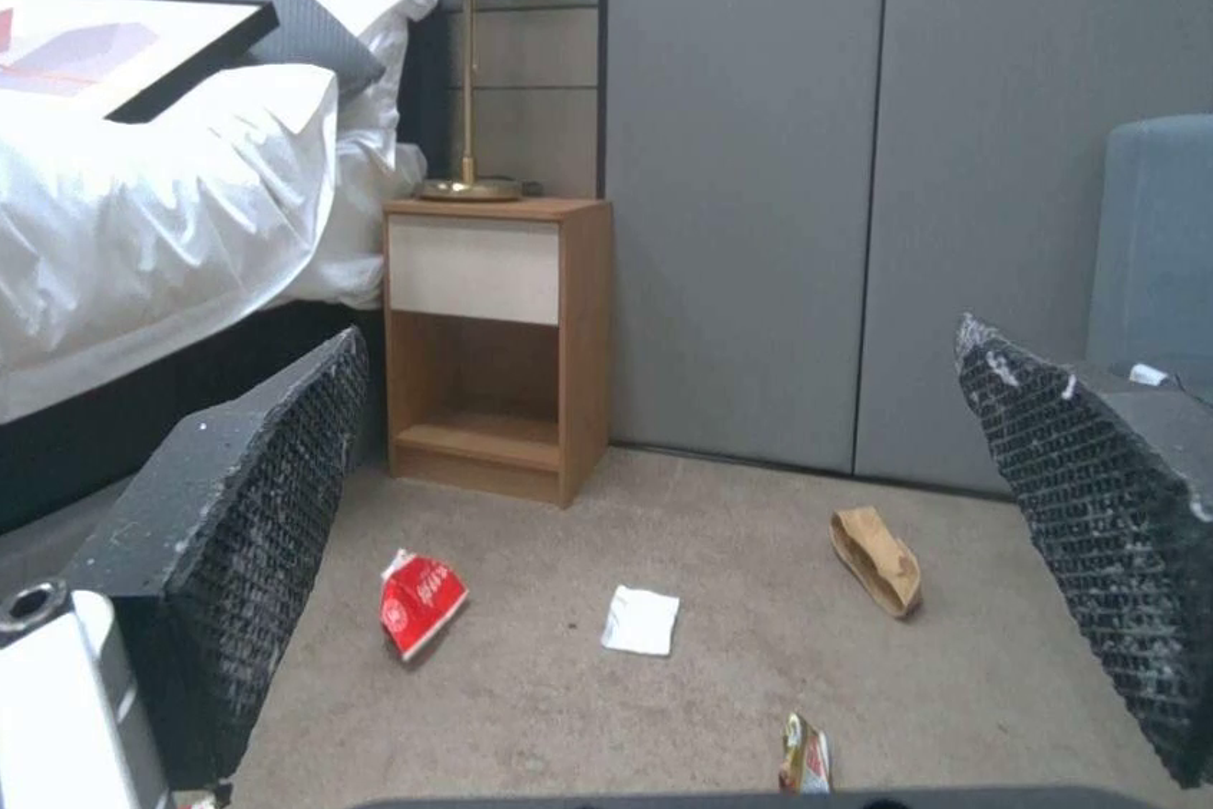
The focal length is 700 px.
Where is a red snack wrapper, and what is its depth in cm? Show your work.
Location: (422, 591)
Endpoints: (384, 625), (444, 565)
Apparent span = sqrt((444 - 384)^2 + (625 - 565)^2) = 85 px
Real span: about 11.0 cm
Depth = focal length * real span / apparent span = 700 * 11.0 / 85 = 90.6 cm
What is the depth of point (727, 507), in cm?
120.7
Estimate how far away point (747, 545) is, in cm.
108.8
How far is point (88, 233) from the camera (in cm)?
75.0
